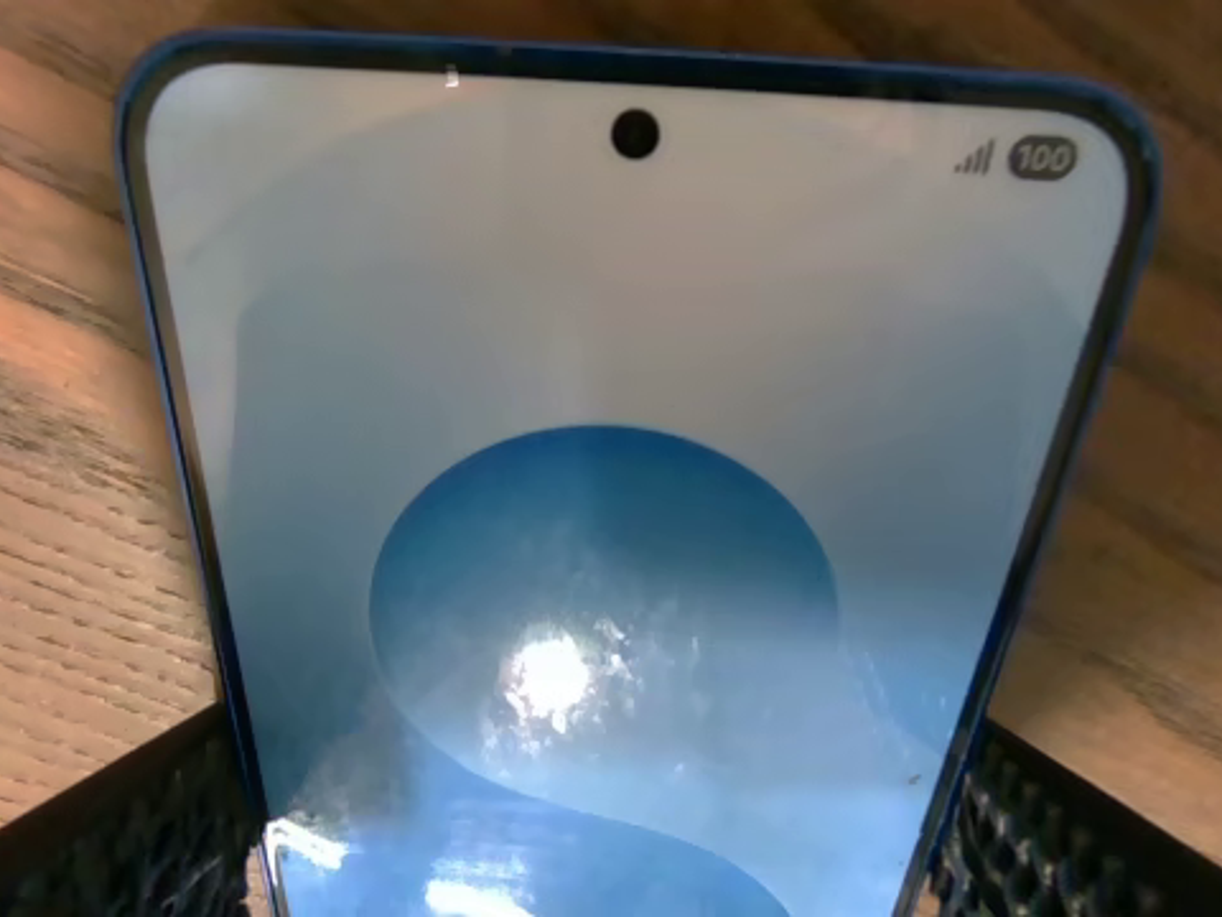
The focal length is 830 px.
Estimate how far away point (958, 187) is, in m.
0.063
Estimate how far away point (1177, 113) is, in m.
0.065
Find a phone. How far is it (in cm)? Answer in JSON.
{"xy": [635, 322], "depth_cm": 6.7}
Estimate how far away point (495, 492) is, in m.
0.074
